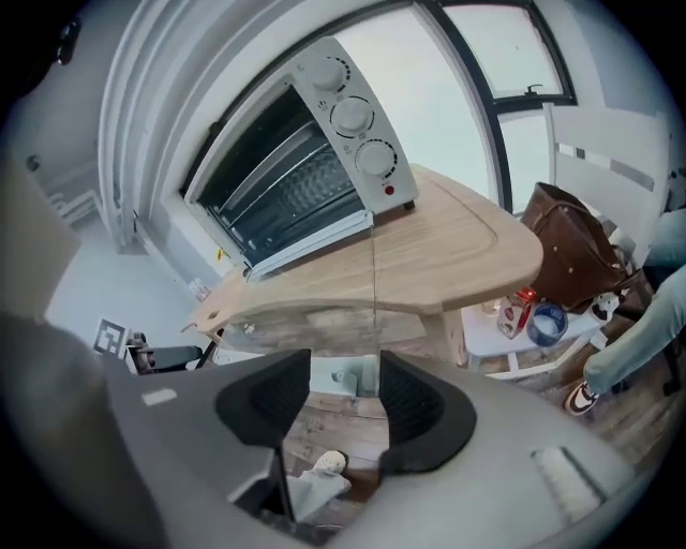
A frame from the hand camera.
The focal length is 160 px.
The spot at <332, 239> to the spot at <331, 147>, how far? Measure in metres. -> 0.138 metres
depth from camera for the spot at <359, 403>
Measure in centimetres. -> 67.2 centimetres
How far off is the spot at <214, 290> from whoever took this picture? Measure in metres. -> 0.790 metres
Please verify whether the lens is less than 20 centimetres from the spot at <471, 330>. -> no
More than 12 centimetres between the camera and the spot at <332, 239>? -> yes
